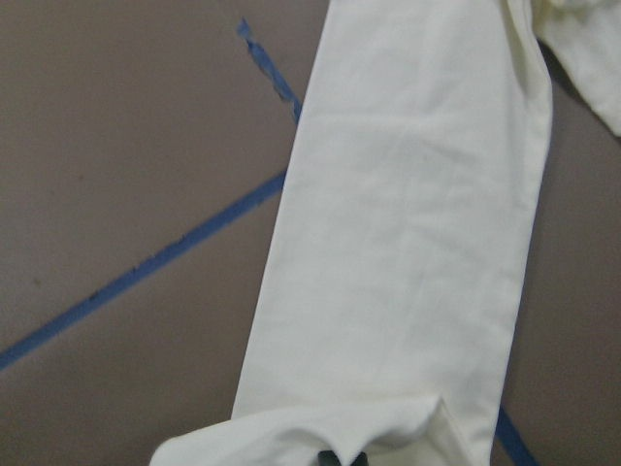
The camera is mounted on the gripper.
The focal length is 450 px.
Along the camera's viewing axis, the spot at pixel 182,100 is 30.3 cm out.
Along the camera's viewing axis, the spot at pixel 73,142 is 31.0 cm out.
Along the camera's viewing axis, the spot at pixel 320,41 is 29.4 cm out.
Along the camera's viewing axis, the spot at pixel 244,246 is 26.7 cm out.
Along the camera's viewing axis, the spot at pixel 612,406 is 21.1 cm out.
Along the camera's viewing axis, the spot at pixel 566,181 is 24.3 cm out.
